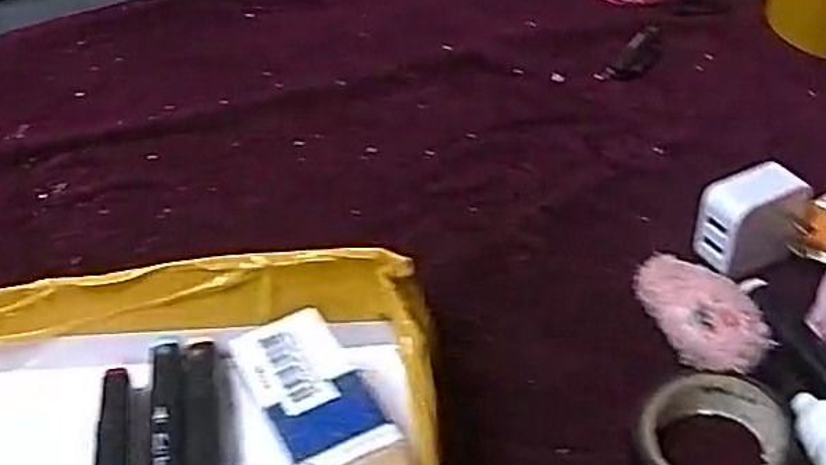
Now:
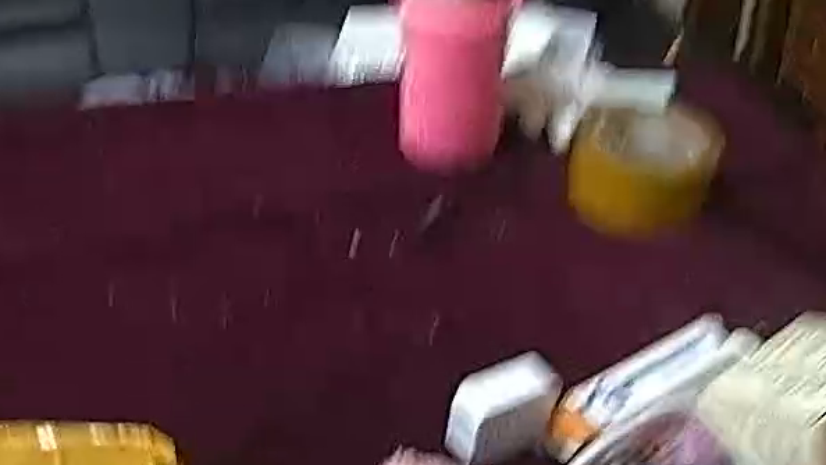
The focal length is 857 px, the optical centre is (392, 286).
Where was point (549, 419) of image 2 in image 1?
[806, 222]
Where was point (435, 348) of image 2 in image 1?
[662, 169]
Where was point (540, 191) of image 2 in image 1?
[738, 22]
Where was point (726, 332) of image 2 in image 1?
out of view
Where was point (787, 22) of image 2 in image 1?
out of view
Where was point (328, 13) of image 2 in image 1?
out of view
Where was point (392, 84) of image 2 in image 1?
out of view
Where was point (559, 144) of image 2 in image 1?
out of view
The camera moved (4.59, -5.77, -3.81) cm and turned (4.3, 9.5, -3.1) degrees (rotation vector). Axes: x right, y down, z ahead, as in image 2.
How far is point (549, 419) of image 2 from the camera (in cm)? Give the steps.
In image 1: (806, 222)
Lens distortion: too large to triangulate
Depth: about 41.7 cm
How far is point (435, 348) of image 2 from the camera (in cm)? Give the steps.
In image 1: (662, 169)
Lens distortion: too large to triangulate
Depth: about 48.4 cm
